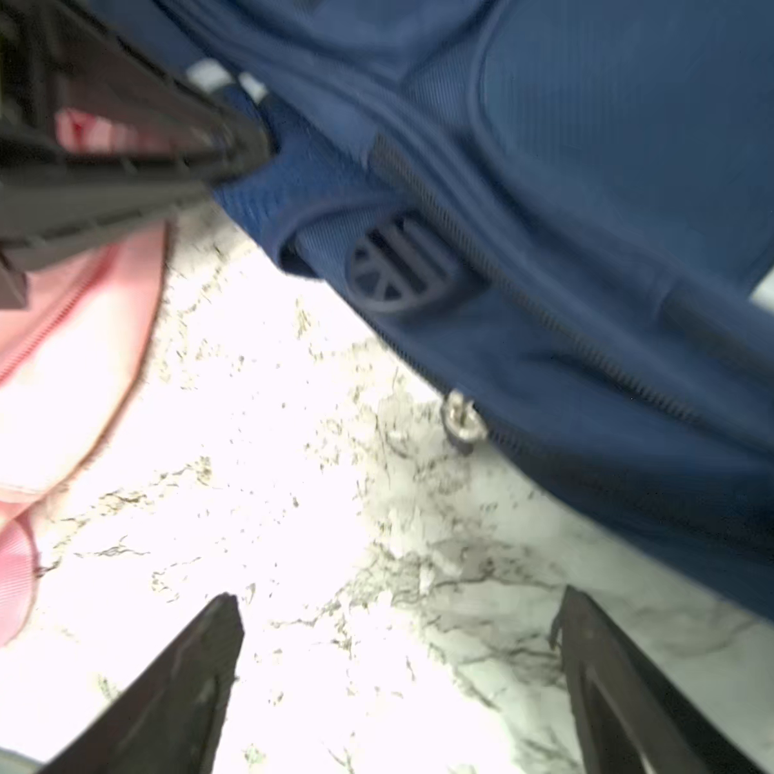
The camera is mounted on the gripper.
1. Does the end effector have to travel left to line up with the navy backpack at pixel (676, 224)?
nope
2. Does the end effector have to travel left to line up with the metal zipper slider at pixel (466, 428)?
nope
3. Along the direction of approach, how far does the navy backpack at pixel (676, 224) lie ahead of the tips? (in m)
approx. 0.045 m
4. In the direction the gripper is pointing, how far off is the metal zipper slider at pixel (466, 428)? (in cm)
approx. 5.5 cm
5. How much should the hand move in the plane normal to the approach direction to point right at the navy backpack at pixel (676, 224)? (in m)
right by 0.064 m, up by 0.073 m
